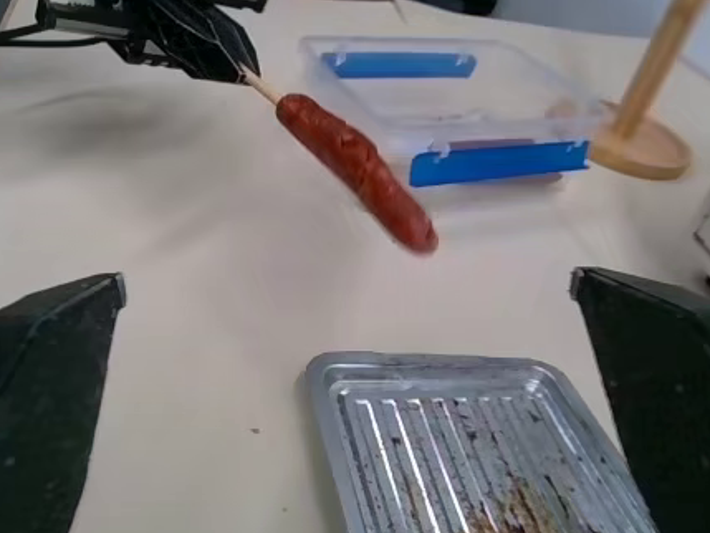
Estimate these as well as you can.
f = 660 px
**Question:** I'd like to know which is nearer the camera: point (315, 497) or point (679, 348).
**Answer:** point (679, 348)

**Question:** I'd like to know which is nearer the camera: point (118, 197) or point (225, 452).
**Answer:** point (225, 452)

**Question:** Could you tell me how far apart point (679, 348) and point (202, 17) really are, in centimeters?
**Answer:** 29.0 cm

